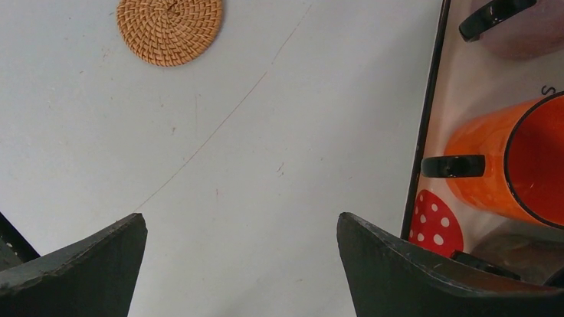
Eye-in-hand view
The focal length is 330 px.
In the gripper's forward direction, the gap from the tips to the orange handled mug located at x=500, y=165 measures 5.5 cm.
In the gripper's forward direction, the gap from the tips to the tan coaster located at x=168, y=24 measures 22.2 cm.
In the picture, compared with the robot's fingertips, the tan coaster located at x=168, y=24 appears higher.
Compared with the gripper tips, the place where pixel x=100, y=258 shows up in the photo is lower.
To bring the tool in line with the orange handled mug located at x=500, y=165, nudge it right.
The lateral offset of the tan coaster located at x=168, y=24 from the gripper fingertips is 6.8 cm left.
